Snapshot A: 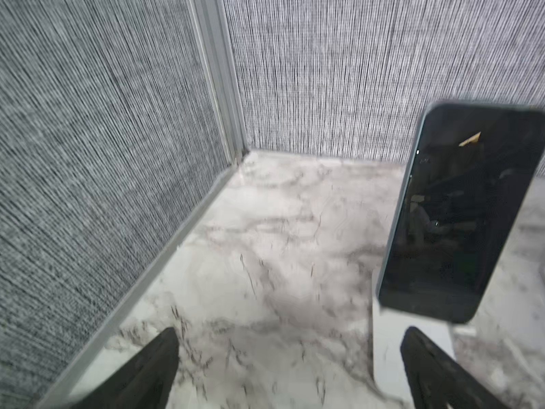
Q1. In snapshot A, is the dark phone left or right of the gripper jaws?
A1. Right.

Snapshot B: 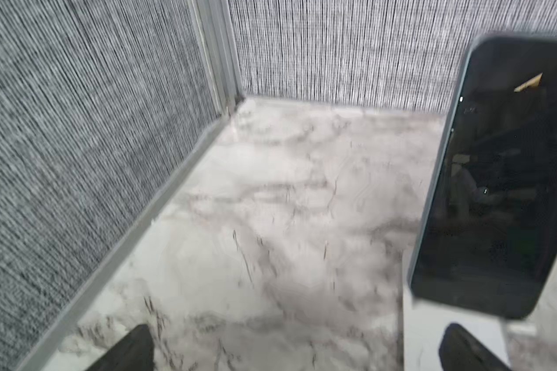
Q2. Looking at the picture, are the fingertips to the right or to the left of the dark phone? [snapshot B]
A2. Left.

